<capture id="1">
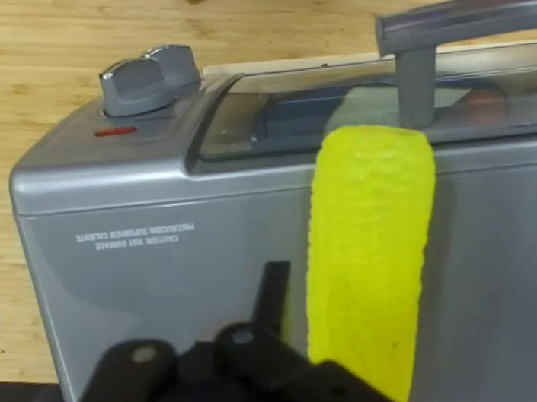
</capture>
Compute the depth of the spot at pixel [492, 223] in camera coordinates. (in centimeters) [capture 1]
Roughly 21.9 cm
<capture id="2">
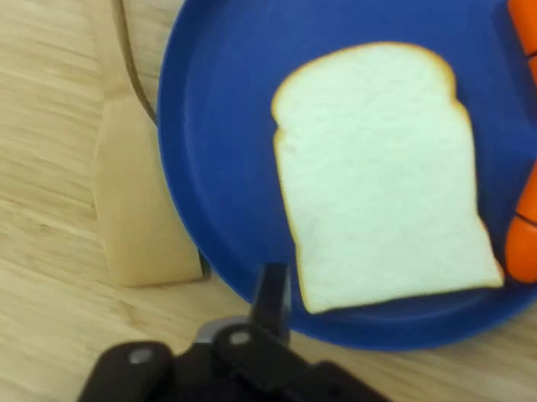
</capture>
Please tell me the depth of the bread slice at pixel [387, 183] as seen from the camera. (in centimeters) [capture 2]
Roughly 28.2 cm
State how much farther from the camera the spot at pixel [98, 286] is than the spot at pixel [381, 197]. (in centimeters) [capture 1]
Roughly 5.9 cm
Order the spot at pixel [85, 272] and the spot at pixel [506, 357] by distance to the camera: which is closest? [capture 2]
The spot at pixel [506, 357]
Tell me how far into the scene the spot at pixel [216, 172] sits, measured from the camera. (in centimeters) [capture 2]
Roughly 34.1 cm
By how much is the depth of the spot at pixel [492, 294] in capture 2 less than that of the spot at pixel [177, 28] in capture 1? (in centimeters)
17.8 cm
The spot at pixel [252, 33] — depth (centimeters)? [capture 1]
Roughly 45.7 cm
